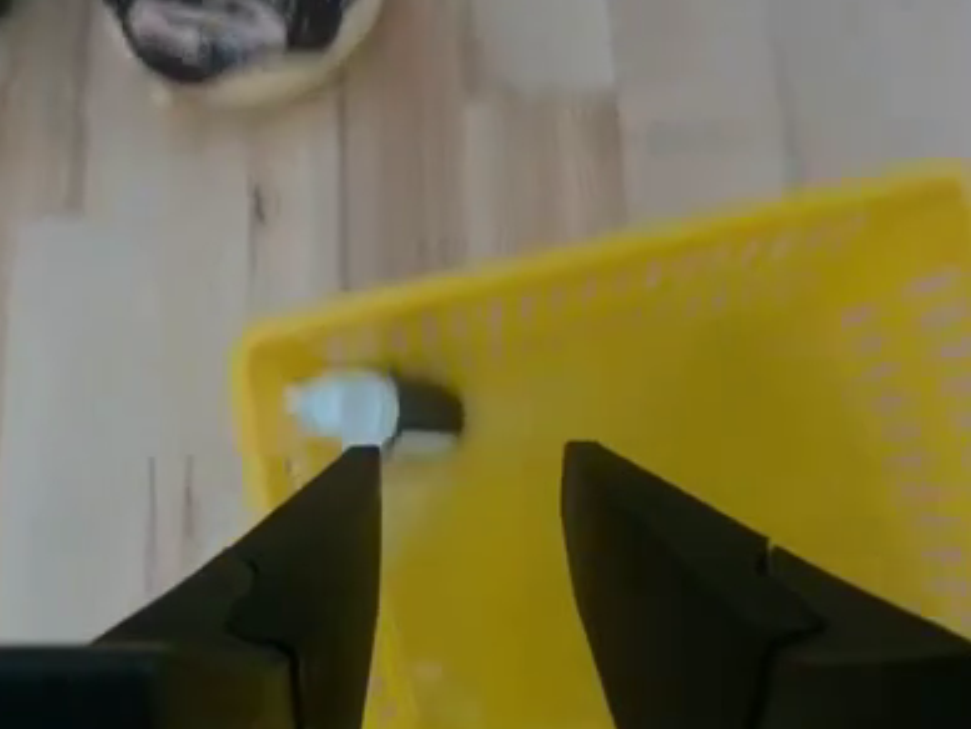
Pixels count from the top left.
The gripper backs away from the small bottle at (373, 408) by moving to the right.
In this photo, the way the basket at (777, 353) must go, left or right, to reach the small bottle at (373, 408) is left.
